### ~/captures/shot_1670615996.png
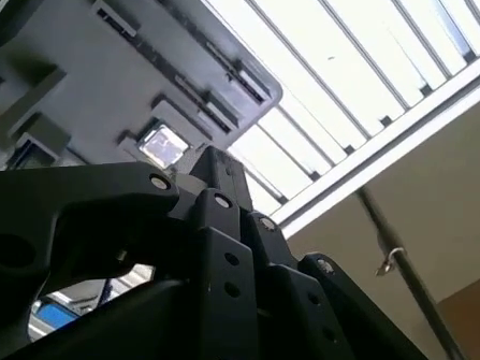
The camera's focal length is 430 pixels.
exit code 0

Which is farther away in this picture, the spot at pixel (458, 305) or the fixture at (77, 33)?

spot at pixel (458, 305)

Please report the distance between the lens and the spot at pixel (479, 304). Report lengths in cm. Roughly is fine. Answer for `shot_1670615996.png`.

166

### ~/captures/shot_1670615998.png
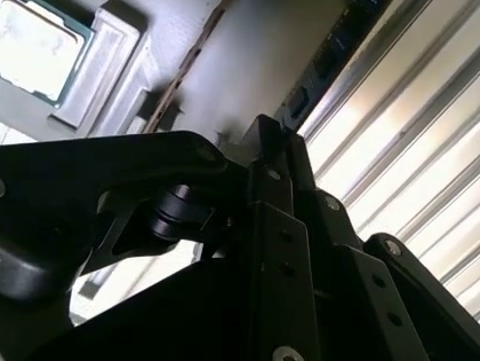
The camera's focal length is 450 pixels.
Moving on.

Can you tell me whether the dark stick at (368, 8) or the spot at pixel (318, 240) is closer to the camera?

spot at pixel (318, 240)

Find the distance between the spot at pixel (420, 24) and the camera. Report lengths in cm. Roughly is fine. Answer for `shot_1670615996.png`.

35

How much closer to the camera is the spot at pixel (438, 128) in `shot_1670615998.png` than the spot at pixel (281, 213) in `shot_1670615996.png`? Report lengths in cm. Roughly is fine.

23

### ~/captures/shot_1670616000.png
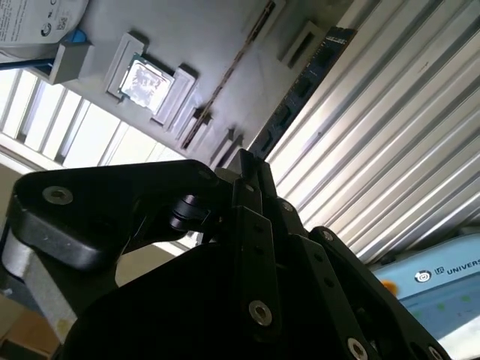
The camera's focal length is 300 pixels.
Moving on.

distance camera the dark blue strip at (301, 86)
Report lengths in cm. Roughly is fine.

15

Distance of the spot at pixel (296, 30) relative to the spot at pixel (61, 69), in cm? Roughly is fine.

19

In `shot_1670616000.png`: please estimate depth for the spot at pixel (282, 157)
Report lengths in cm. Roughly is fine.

30

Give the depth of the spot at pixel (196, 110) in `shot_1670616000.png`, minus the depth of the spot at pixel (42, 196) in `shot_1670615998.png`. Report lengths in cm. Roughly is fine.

19

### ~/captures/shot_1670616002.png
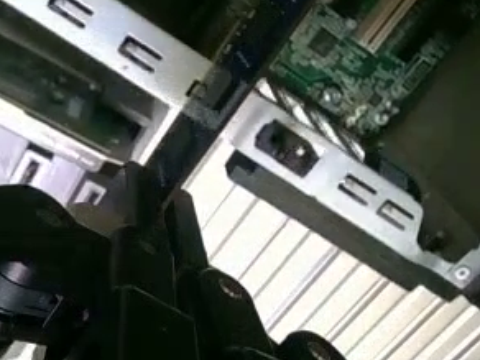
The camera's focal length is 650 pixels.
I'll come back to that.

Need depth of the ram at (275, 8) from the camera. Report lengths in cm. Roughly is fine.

15

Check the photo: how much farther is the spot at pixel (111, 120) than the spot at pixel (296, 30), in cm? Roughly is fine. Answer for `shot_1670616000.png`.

5

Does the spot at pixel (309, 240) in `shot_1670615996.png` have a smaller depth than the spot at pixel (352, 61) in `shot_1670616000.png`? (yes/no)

No

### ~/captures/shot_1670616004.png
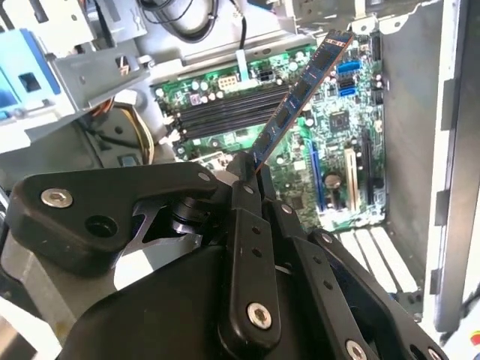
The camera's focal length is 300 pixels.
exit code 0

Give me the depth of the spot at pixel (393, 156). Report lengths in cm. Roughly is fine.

34

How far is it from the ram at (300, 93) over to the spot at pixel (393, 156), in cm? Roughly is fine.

24

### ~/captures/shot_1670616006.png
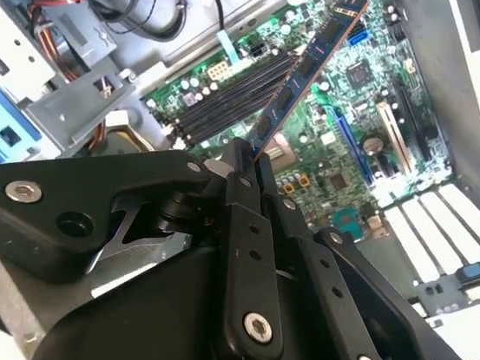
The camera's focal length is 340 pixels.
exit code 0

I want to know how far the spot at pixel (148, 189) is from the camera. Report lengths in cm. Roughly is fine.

9

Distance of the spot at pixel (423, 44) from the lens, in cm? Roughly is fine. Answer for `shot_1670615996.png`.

35

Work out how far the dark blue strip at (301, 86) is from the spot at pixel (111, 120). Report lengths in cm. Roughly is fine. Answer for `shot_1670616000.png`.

20

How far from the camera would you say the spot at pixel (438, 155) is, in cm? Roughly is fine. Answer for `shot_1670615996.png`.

133

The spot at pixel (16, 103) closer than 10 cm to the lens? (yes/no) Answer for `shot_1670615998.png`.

No

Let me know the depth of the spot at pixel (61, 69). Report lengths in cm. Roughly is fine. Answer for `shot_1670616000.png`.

22

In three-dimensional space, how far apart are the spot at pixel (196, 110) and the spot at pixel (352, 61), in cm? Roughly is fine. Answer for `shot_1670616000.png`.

14

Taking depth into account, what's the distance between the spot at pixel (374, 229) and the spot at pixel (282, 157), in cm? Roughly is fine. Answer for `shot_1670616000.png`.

14

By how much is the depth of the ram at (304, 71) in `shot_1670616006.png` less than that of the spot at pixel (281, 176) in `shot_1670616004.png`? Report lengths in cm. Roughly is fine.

23

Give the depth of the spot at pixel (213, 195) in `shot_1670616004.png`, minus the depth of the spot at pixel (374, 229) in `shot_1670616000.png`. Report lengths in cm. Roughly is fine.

-22

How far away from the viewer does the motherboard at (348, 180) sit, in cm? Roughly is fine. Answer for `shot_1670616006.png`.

38

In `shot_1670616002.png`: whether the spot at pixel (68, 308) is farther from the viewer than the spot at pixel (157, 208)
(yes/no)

No

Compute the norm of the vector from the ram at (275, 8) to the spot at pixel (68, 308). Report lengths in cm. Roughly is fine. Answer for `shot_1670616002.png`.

8

